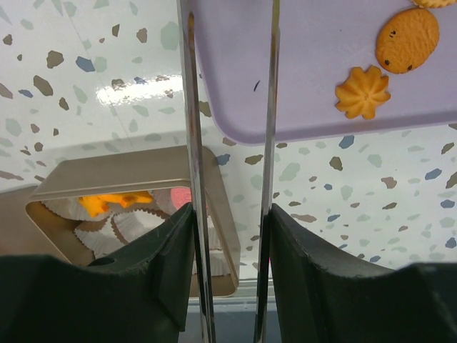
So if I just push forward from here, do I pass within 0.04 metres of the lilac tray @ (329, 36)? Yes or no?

no

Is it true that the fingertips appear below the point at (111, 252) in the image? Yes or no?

No.

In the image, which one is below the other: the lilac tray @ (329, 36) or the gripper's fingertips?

The gripper's fingertips appear below the lilac tray @ (329, 36) in the image.

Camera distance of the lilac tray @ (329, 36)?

Estimated at 0.205 metres.

